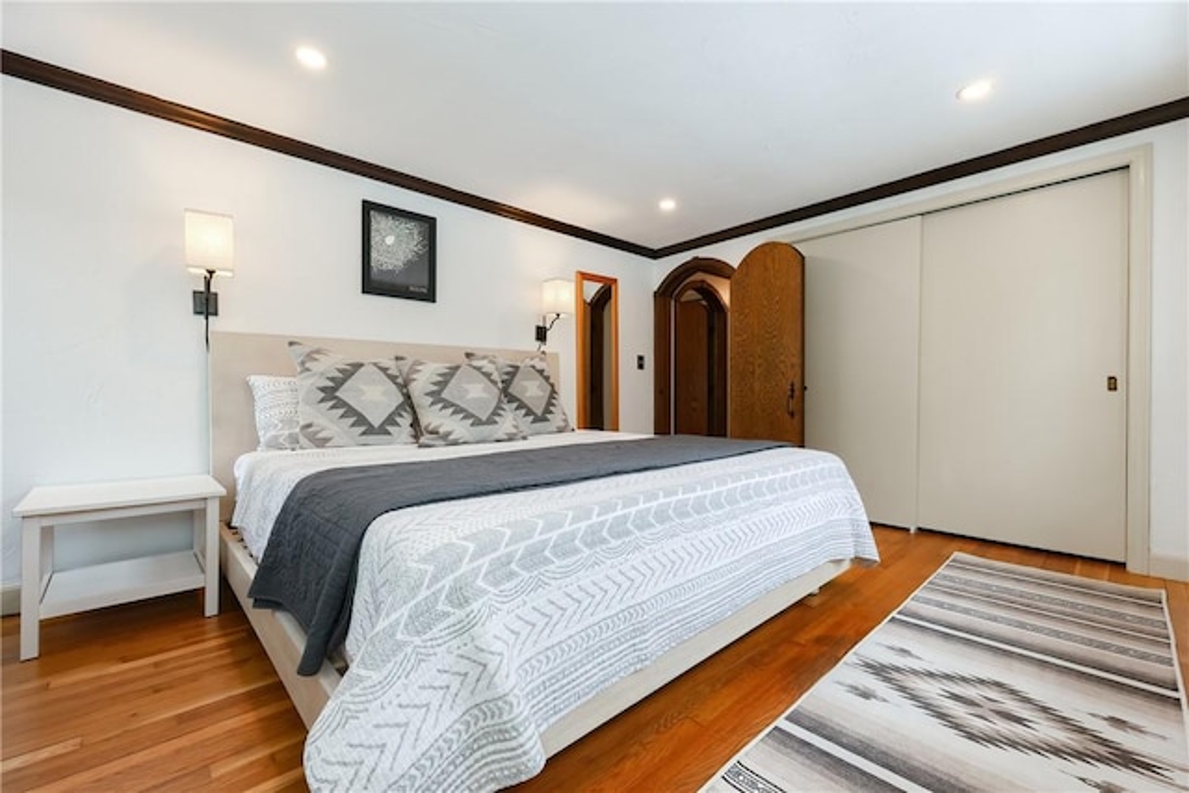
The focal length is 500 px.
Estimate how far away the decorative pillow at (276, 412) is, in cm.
243.0
